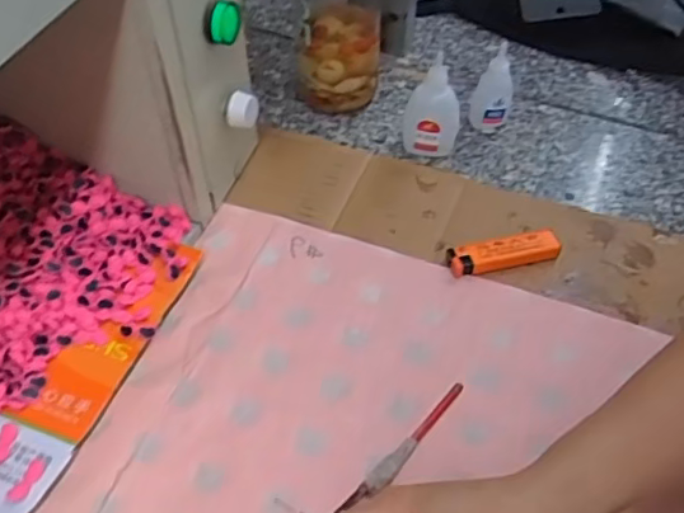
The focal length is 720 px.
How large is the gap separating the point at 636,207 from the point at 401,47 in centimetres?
29.1

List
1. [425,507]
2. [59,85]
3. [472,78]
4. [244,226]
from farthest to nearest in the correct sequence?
[472,78] → [244,226] → [59,85] → [425,507]

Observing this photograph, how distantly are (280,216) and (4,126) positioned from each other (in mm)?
206

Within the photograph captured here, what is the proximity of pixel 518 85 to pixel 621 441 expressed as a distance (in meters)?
0.420

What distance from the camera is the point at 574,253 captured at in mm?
523

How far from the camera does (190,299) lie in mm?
509

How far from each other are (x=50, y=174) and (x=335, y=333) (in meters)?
0.234

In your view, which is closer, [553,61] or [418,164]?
[418,164]

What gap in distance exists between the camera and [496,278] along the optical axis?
0.514 meters

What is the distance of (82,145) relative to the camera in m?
0.513

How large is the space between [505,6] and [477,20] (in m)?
0.031

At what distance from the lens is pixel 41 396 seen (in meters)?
0.438

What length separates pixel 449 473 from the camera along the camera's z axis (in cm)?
41.1

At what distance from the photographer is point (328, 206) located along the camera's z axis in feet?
1.849

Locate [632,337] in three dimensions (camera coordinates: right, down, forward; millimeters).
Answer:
(192, 53, 476)

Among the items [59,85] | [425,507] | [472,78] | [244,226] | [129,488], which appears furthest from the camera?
[472,78]

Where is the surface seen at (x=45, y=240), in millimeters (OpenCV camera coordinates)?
(-204, -11, 495)

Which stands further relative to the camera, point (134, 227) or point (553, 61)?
point (553, 61)

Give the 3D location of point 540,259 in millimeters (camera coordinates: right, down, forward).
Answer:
(143, 2, 516)

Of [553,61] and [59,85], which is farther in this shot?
[553,61]

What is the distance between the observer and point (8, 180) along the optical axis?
507mm

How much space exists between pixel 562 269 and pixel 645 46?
0.965ft

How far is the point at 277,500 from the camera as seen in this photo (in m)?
0.406
